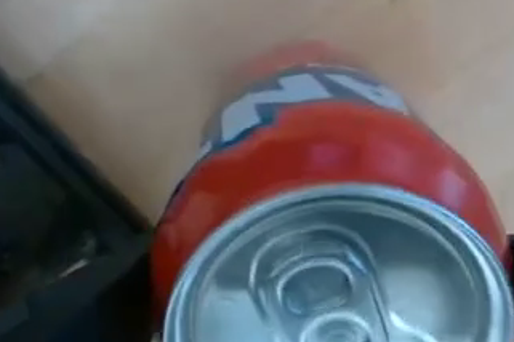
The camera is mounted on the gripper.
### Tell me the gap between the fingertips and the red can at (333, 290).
0.023 meters

